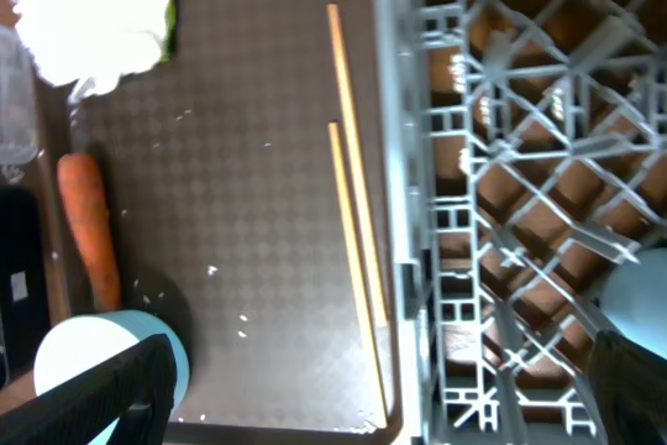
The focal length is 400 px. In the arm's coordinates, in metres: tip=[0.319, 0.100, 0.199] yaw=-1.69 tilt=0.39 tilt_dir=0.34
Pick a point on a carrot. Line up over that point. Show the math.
Carrot: pixel (82, 186)
Spot straight below the gripper: (436, 249)
Gap right in the picture ≈ -0.287 m
Gap up in the picture ≈ 0.042 m
Picture right, in the arm's axes = (cos(yaw), sin(yaw)) = (cos(-1.69), sin(-1.69)) = (-0.119, -0.993)
Picture up, in the arm's axes = (-sin(yaw), cos(yaw)) = (0.993, -0.119)
Move = gap right * picture right + gap up * picture up = -0.287 * (-0.119, -0.993) + 0.042 * (0.993, -0.119) = (0.076, 0.280) m
Target = tip + move = (0.319, 0.100) + (0.076, 0.280) = (0.395, 0.380) m
Distance to move = sqrt(0.076^2 + 0.280^2) = 0.290 m
Lined up to begin with (within 0.02 m)? 0.290 >= 0.02, so no
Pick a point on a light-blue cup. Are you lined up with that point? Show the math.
Light-blue cup: pixel (89, 338)
Spot straight below the gripper: (436, 249)
Gap right in the picture ≈ -0.268 m
Gap up in the picture ≈ -0.077 m
Picture right, in the arm's axes = (cos(yaw), sin(yaw)) = (cos(-1.69), sin(-1.69)) = (-0.119, -0.993)
Picture up, in the arm's axes = (-sin(yaw), cos(yaw)) = (0.993, -0.119)
Move = gap right * picture right + gap up * picture up = -0.268 * (-0.119, -0.993) + (-0.077) * (0.993, -0.119) = (-0.045, 0.275) m
Target = tip + move = (0.319, 0.100) + (-0.045, 0.275) = (0.274, 0.375) m
Distance to move = sqrt((-0.045)^2 + 0.275^2) = 0.279 m
Lined up (within 0.02 m)? 0.279 >= 0.02, so no
